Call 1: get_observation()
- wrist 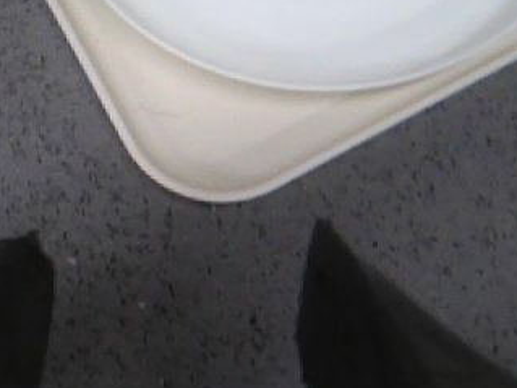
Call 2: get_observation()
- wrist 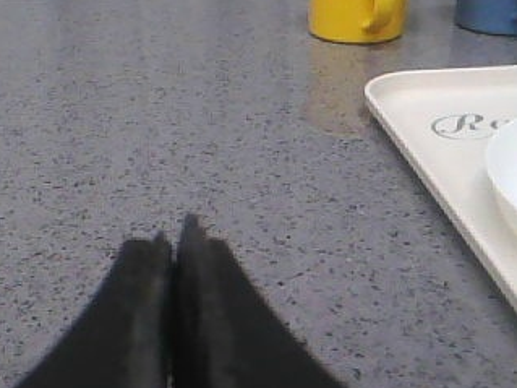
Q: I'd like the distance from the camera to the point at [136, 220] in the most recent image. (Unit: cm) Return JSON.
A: {"value_cm": 32.8}
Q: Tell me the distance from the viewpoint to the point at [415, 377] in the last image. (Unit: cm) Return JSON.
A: {"value_cm": 24.7}
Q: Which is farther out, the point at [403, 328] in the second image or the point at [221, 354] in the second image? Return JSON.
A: {"value": "point at [403, 328] in the second image"}
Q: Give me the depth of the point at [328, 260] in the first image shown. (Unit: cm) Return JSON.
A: {"value_cm": 11.8}
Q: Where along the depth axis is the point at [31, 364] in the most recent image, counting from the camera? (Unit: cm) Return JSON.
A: {"value_cm": 24.7}
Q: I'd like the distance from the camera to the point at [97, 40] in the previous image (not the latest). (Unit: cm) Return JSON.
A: {"value_cm": 26.6}
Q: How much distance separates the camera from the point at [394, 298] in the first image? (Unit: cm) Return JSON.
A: {"value_cm": 10.3}
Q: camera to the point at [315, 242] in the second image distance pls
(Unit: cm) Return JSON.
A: {"value_cm": 31.5}
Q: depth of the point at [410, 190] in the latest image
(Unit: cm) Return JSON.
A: {"value_cm": 35.5}
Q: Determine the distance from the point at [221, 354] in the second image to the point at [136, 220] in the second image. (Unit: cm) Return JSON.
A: {"value_cm": 24.6}
